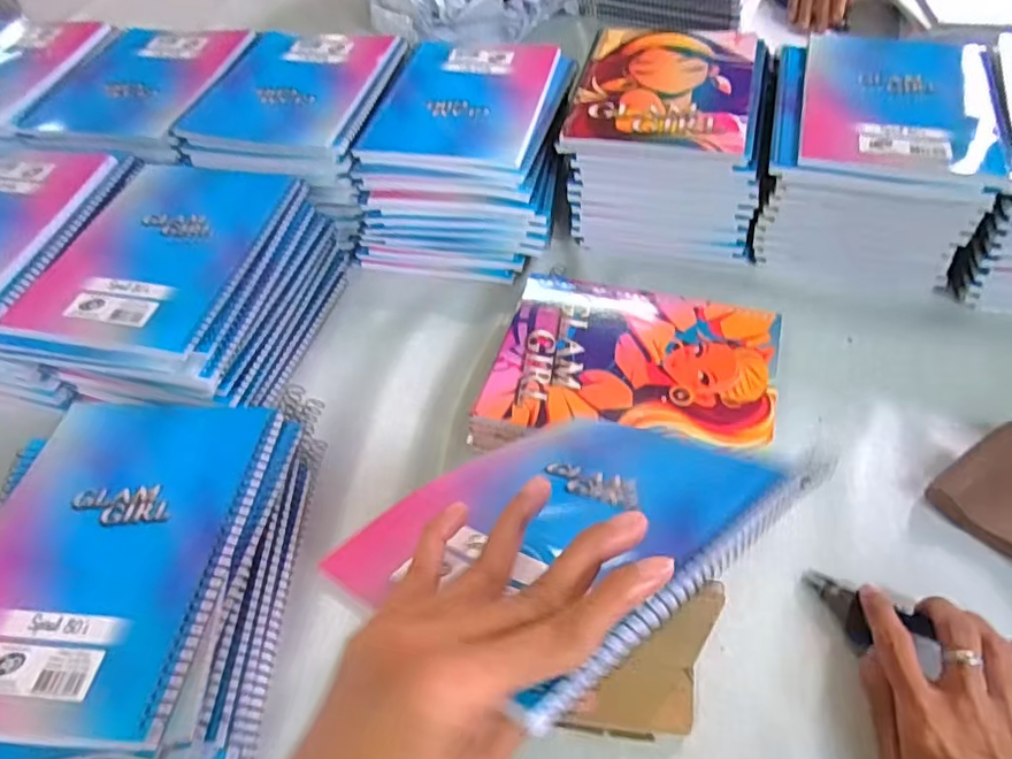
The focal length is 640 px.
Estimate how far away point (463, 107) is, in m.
0.589
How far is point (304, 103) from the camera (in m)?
0.613
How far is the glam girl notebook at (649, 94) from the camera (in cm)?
57.2
